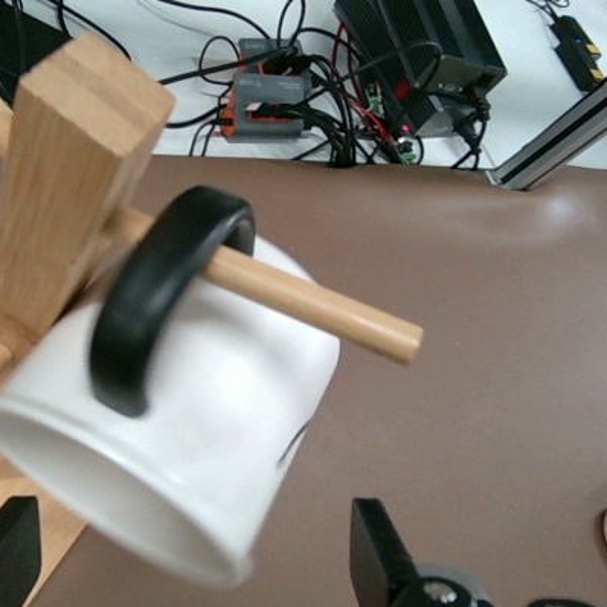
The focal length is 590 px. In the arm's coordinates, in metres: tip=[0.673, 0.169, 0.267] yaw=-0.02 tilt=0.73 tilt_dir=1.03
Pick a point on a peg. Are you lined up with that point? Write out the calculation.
Peg: pixel (327, 308)
Going straight down, the gripper lands at: (195, 535)
Error right in the image ~ 0.008 m
Error up in the image ~ 0.040 m
Image right, in the arm's axes = (cos(yaw), sin(yaw)) = (cos(-0.02), sin(-0.02)) = (1.000, -0.020)
Image up, in the arm's axes = (-sin(yaw), cos(yaw)) = (0.020, 1.000)
Move = error right * image right + error up * image up = 0.008 * (1.000, -0.020) + 0.040 * (0.020, 1.000) = (0.009, 0.040) m
Goal = tip + move = (0.673, 0.169) + (0.009, 0.040) = (0.682, 0.209) m
Distance to move = sqrt(0.009**2 + 0.040**2) = 0.041 m
Lined up (within 0.02 m)? 0.041 >= 0.02, so no
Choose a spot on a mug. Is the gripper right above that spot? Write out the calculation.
Mug: pixel (173, 429)
Going straight down, the gripper lands at: (195, 535)
Error right in the image ~ -0.015 m
Error up in the image ~ 0.022 m
Image right, in the arm's axes = (cos(yaw), sin(yaw)) = (cos(-0.02), sin(-0.02)) = (1.000, -0.020)
Image up, in the arm's axes = (-sin(yaw), cos(yaw)) = (0.020, 1.000)
Move = error right * image right + error up * image up = -0.015 * (1.000, -0.020) + 0.022 * (0.020, 1.000) = (-0.015, 0.022) m
Goal = tip + move = (0.673, 0.169) + (-0.015, 0.022) = (0.658, 0.191) m
Distance to move = sqrt((-0.015)**2 + 0.022**2) = 0.027 m
Lined up (within 0.02 m)? 0.027 >= 0.02, so no
